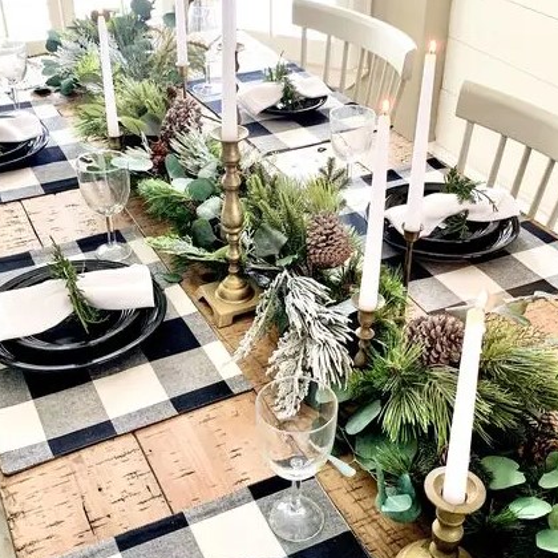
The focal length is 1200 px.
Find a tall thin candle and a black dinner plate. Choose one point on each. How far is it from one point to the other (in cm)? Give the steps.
Tall thin candle: pixel (375, 217), depth ≈ 132.0 cm
Black dinner plate: pixel (73, 335), depth ≈ 162.0 cm
Gap across the image ≈ 41.1 cm
Depth gap = 162.0 - 132.0 = 30.0 cm
Distance = √(gap across the image² + depth gap²) = √(41.1² + 30.0²) = 50.9 cm
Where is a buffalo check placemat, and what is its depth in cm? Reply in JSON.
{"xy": [92, 389], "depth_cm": 155.9}
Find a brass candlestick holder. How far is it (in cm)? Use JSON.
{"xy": [231, 222], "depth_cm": 160.0}
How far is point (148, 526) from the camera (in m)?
1.375
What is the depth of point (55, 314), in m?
1.622
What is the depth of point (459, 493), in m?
1.191
